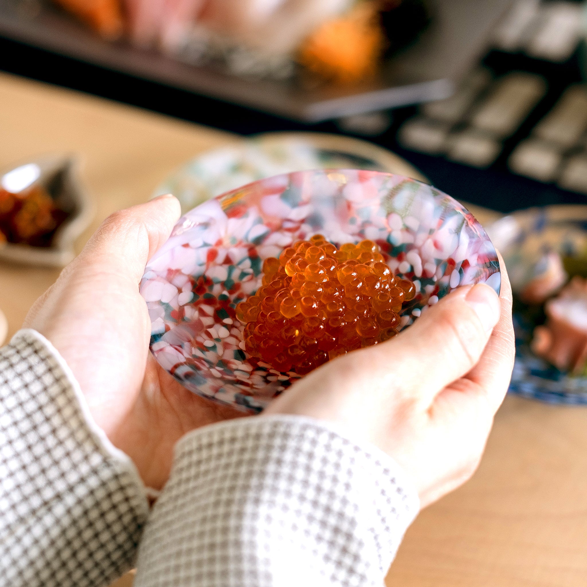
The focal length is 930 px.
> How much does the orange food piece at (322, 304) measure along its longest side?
6.0cm or so.
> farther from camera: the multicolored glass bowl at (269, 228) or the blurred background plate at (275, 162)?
The blurred background plate sits farther back.
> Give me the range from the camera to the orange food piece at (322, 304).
Somewhere near 32.3cm.
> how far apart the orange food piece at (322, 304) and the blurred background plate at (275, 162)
Estimated: 22.3cm.
